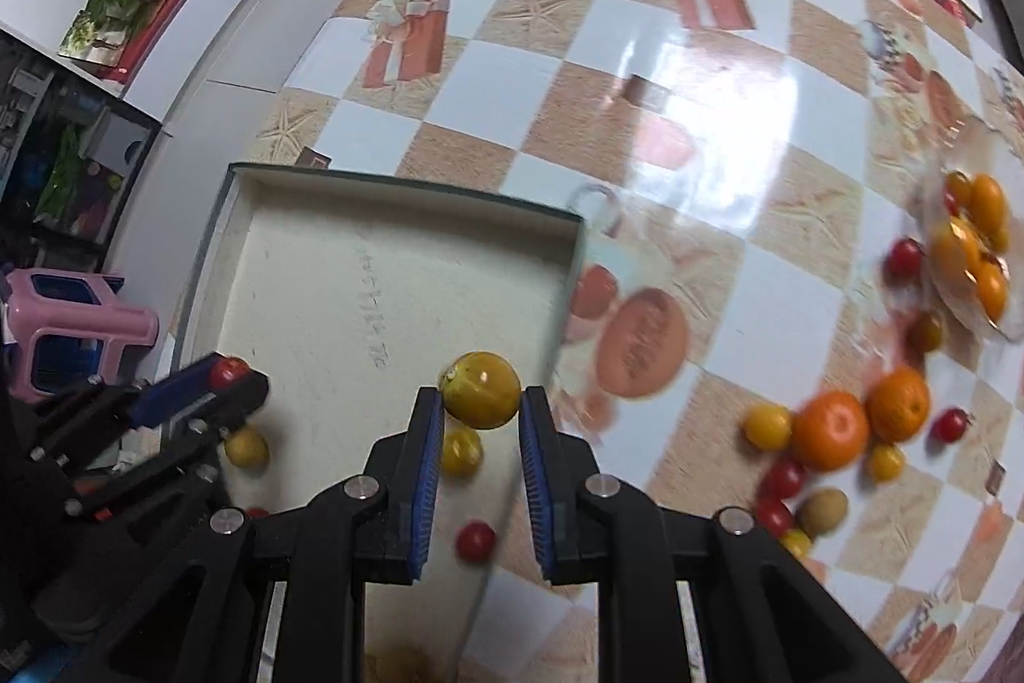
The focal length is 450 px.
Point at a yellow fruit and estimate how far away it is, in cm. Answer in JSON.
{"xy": [481, 389], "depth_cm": 11.5}
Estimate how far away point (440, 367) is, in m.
0.213
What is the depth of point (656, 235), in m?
0.203
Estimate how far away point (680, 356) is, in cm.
19.0
